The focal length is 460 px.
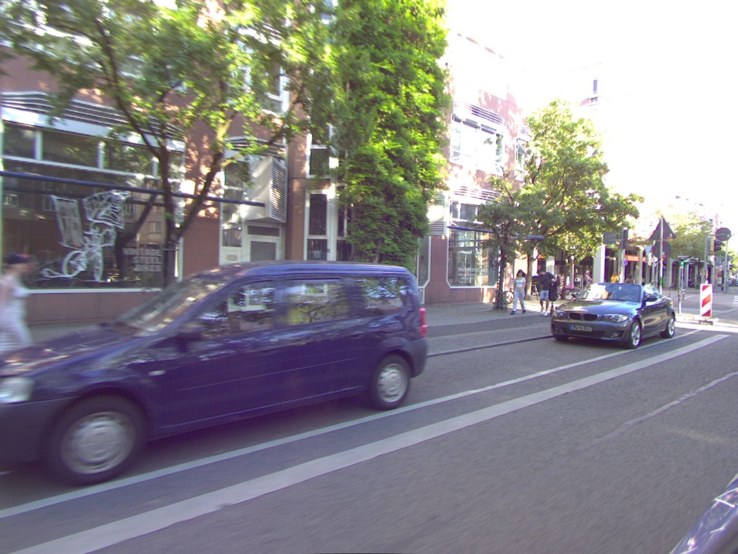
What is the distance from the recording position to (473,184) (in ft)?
66.9

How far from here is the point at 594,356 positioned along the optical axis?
8.45 m

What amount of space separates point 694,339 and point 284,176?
11.4 m

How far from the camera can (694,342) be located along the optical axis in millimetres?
10308

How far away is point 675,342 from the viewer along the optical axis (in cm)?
1032

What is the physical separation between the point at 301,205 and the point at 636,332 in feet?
30.2

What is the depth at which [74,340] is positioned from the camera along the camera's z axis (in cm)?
358

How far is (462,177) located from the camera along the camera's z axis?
19.9 meters

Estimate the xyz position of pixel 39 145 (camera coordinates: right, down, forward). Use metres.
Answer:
(-7.47, -2.86, 10.21)

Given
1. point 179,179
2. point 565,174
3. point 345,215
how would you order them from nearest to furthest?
point 179,179 < point 345,215 < point 565,174

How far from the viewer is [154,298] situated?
14.5 ft

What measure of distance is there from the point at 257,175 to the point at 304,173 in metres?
1.52

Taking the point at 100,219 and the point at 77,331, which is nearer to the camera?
the point at 77,331

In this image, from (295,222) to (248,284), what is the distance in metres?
9.32

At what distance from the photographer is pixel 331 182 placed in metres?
13.7

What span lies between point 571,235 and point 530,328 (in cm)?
1984

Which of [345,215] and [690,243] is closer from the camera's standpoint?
[345,215]

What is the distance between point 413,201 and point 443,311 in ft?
12.7

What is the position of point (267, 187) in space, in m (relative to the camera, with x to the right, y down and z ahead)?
(-2.76, -2.34, 12.39)

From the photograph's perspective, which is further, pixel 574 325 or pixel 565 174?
pixel 565 174

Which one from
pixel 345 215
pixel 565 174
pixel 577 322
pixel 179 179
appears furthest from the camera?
pixel 565 174

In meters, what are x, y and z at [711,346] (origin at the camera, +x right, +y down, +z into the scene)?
(7.19, 1.40, 9.76)

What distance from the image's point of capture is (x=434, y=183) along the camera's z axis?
15573 millimetres
